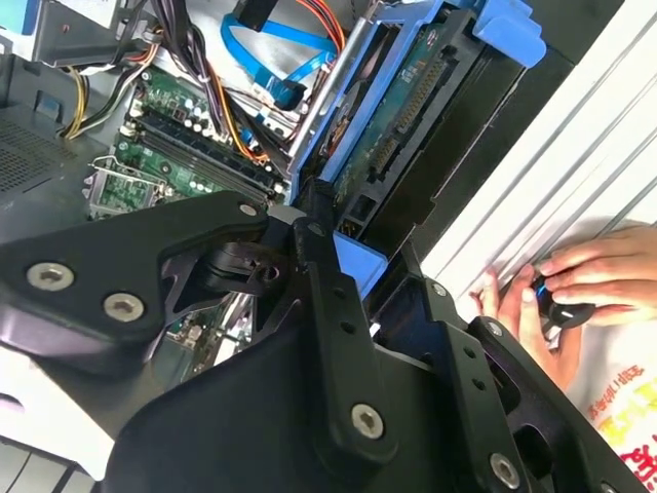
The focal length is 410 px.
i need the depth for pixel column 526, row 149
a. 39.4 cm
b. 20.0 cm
a
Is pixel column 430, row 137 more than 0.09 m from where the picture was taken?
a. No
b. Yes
b
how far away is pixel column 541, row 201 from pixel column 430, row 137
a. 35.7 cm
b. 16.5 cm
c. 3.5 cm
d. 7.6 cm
a
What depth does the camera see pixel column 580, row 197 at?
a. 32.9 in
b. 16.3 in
b
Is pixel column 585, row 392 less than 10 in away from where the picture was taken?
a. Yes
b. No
b
